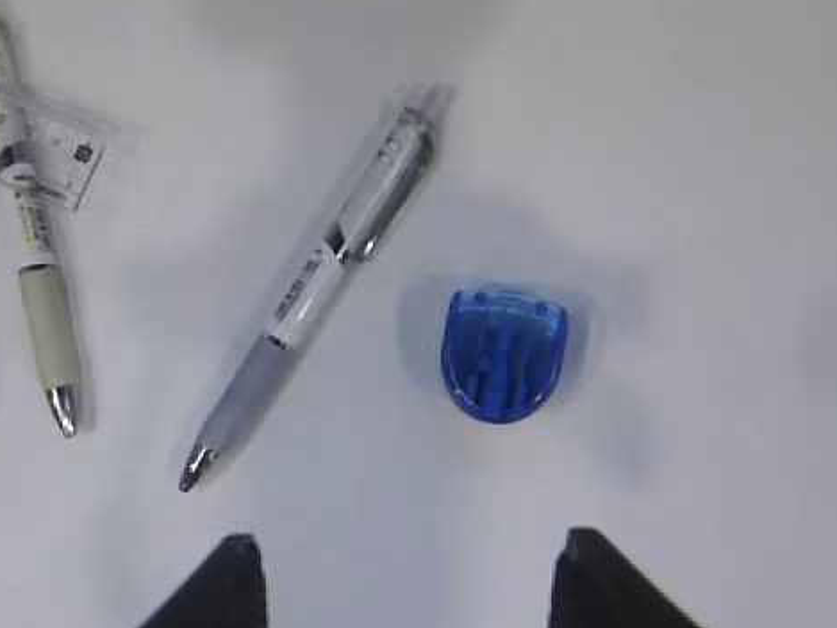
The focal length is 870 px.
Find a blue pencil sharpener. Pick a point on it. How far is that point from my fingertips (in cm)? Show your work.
Where the fingertips would meet: at (401, 556), depth ≈ 12.1 cm
Blue pencil sharpener: at (505, 354), depth ≈ 25.9 cm
Forward = object depth − fingertip depth = 25.9 − 12.1 = 13.8 cm
Right of the fingertips ≈ 3.0 cm
Down from the fingertips ≈ -3.1 cm
Distance = √(forward² + right² + down²) = √(13.8² + 3.0² + (-3.1)²) = 14.5 cm
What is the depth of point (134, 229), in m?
0.29
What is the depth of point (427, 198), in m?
0.28
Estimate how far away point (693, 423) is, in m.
0.27
